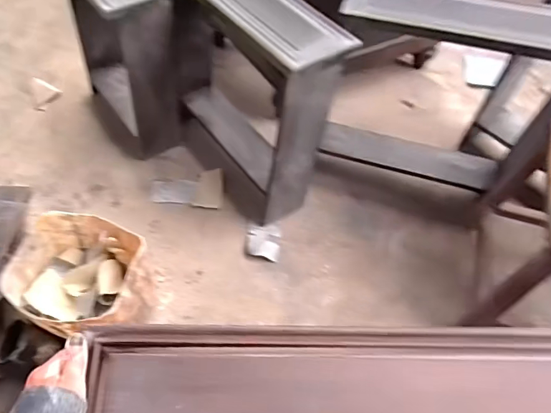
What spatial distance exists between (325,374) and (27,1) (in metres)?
1.567

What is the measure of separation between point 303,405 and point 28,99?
1142 millimetres

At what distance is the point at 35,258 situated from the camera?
78.1cm

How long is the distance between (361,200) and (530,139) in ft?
1.081

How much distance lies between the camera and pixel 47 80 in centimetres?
126.1

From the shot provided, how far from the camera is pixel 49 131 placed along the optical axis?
112.0 centimetres

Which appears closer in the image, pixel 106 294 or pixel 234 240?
pixel 106 294

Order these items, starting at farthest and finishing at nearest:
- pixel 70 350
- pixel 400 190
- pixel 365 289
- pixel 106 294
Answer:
pixel 400 190 > pixel 365 289 > pixel 106 294 > pixel 70 350

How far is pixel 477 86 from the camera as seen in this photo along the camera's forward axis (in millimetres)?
1389

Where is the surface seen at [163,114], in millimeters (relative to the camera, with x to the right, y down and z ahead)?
(-267, -211, 1050)

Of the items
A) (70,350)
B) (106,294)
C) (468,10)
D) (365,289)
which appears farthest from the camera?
(365,289)

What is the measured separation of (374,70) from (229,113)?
1.684 feet

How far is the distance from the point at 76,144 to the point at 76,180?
125 mm

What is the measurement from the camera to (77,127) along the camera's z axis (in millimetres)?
1152

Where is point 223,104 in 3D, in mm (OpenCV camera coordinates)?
(-139, -252, 1155)

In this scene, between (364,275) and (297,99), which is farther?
(364,275)

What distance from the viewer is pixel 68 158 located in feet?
3.551

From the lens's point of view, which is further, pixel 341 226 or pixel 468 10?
pixel 341 226

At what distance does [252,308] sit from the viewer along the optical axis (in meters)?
0.921

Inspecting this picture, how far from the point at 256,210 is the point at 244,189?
68 millimetres

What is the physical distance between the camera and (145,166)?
111.3 centimetres

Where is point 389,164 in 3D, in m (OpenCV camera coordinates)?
(0.248, -0.090, 1.109)

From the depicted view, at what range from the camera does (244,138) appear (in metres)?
1.097
